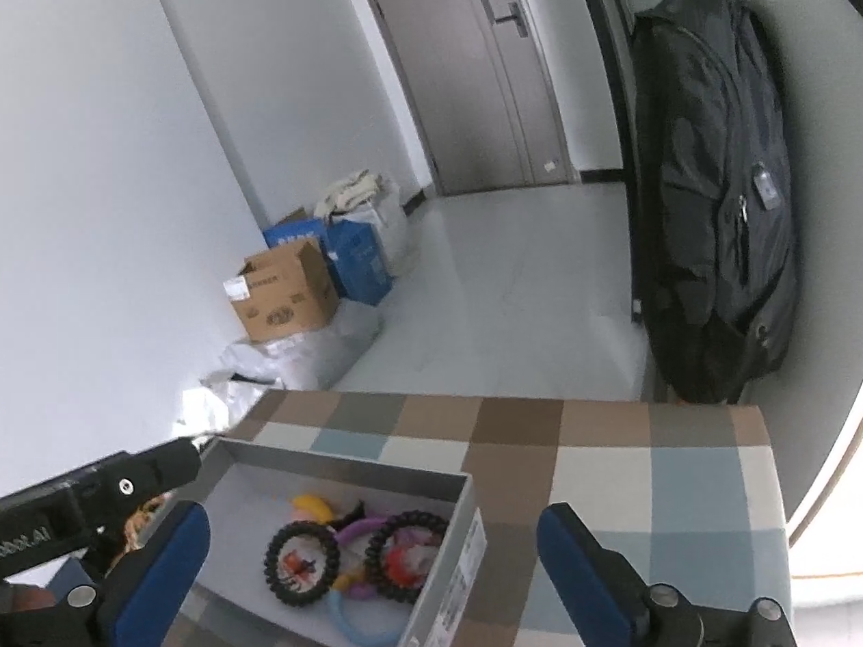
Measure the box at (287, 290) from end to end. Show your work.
Physical size ≈ 28.9 cm
Endpoints: (236, 311), (329, 275)
Apparent size = sqrt((329 - 236)^2 + (311 - 275)^2) = 100 px
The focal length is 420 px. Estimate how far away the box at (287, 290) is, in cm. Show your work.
Distance from the camera = focal length * physical size / apparent size = 420 * 28.9 / 100 = 121.4 cm
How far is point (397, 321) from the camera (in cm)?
133.1
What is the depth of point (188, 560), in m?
0.090
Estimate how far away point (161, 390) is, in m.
1.047
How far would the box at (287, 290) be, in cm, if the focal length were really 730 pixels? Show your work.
Distance from the camera = focal length * physical size / apparent size = 730 * 28.9 / 100 = 211.0 cm
